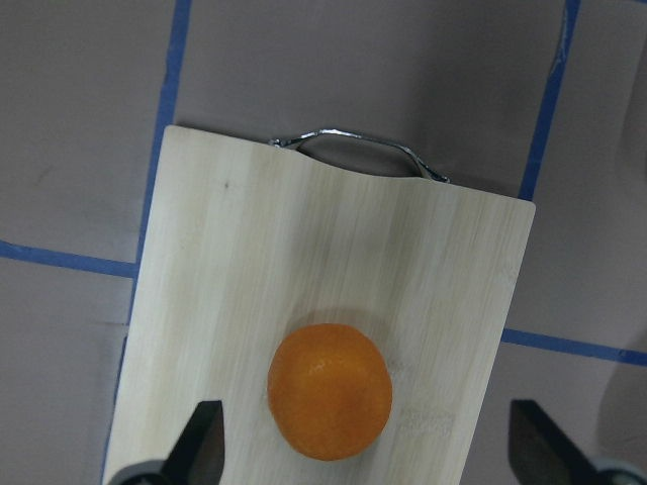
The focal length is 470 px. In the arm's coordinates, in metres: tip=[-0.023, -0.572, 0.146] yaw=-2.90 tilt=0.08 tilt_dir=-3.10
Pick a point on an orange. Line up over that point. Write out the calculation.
Orange: pixel (329, 381)
Spot straight below the gripper: (329, 303)
Error right in the picture ≈ -0.006 m
Error up in the picture ≈ -0.025 m
Picture right, in the arm's axes = (cos(yaw), sin(yaw)) = (cos(-2.90), sin(-2.90)) = (-0.971, -0.239)
Picture up, in the arm's axes = (-sin(yaw), cos(yaw)) = (0.239, -0.971)
Move = error right × picture right + error up × picture up = -0.006 × (-0.971, -0.239) + (-0.025) × (0.239, -0.971) = (0.000, 0.026) m
Goal = tip + move = (-0.023, -0.572) + (0.000, 0.026) = (-0.023, -0.546) m
Length of the move = √(0.000² + 0.026²) = 0.026 m
Lined up before the move (within 0.02 m)? 0.026 ≥ 0.02, so no
